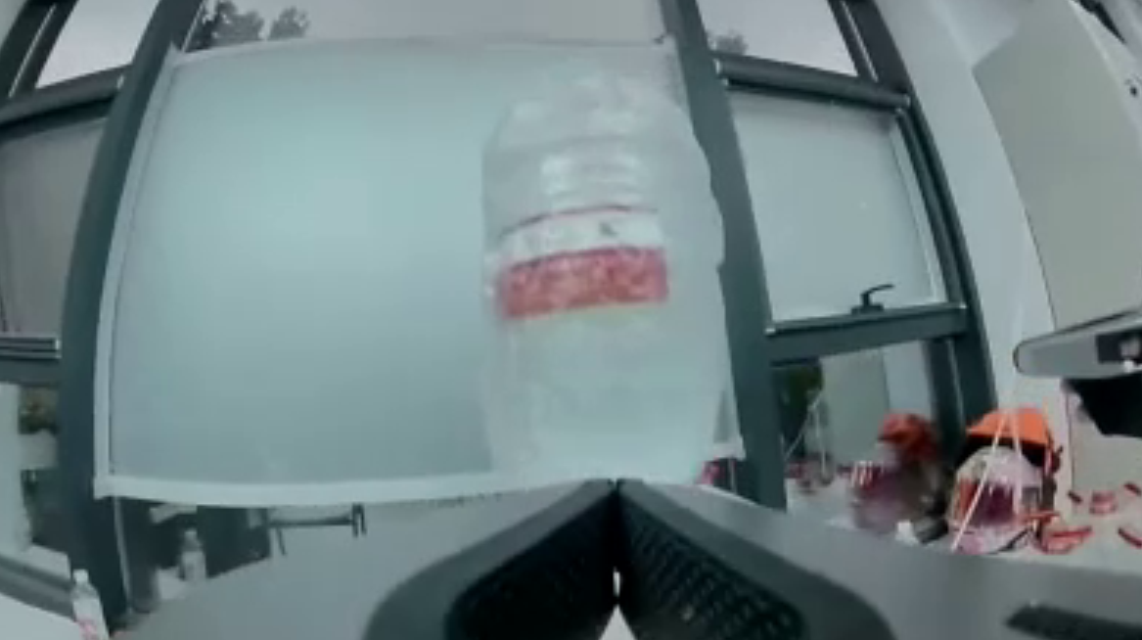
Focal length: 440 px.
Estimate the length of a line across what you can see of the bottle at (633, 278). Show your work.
True size ≈ 24.5 cm
Opposite edges: (485, 278), (717, 278)
Apparent size = 717 − 485 = 232 px
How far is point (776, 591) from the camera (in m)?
0.060
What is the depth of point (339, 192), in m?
0.994
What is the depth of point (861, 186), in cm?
134.0
